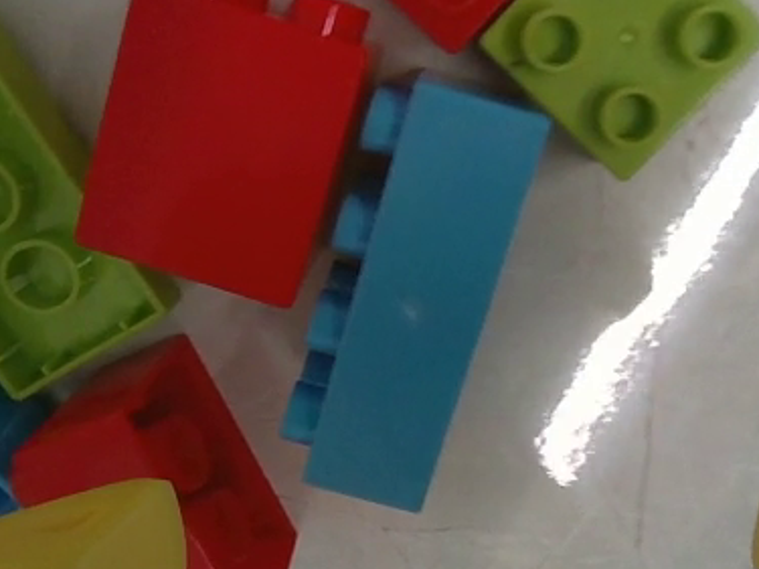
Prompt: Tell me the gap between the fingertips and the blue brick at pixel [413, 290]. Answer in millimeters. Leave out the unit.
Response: 33

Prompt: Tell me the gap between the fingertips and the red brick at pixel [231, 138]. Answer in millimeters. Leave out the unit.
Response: 58

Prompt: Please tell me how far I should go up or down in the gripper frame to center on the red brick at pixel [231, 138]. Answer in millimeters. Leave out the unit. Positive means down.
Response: -35

